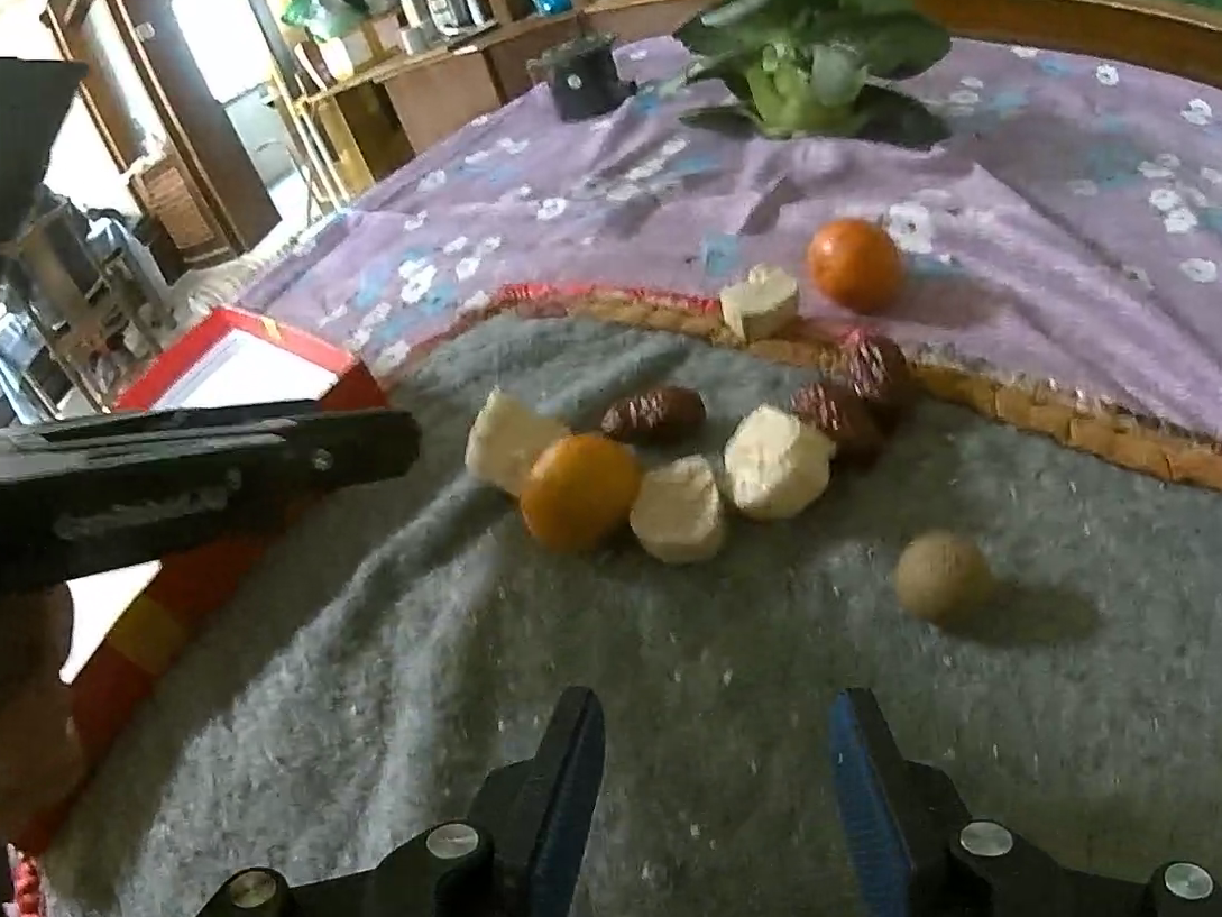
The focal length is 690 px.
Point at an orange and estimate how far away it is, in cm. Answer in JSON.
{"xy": [579, 492], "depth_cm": 17.6}
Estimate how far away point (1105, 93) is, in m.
0.359
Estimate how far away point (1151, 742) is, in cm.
12.8
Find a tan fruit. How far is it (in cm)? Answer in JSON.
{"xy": [944, 574], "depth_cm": 14.8}
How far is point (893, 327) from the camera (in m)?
0.225
